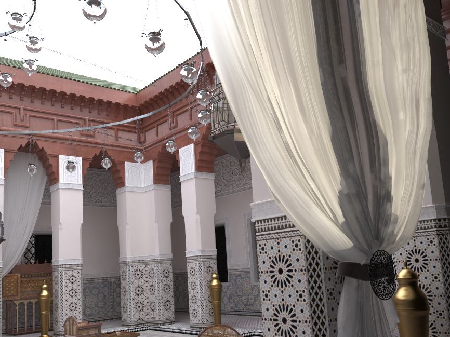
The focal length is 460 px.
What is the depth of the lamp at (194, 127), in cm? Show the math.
Endpoints: (190, 92), (196, 139)
Real size: about 30.9 cm
Size in the image = sqrt((196 - 190)^2 + (139 - 92)^2) = 47 px
Distance from the camera = focal length * real size / size in the image = 460 * 30.9 / 47 = 302.4 cm
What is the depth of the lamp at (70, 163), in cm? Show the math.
Endpoints: (70, 131), (70, 172)
Real size: about 33.4 cm
Size in the image = 172 - 131 = 41 px
Distance from the camera = focal length * real size / size in the image = 460 * 33.4 / 41 = 374.7 cm
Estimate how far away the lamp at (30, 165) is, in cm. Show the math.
Endpoints: (31, 131), (31, 175)
Real size: about 35.8 cm
Size in the image = 175 - 131 = 44 px
Distance from the camera = focal length * real size / size in the image = 460 * 35.8 / 44 = 374.3 cm
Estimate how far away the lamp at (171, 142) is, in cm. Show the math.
Endpoints: (168, 108), (175, 151)
Real size: about 30.6 cm
Size in the image = sqrt((175 - 168)^2 + (151 - 108)^2) = 44 px
Distance from the camera = focal length * real size / size in the image = 460 * 30.6 / 44 = 319.9 cm
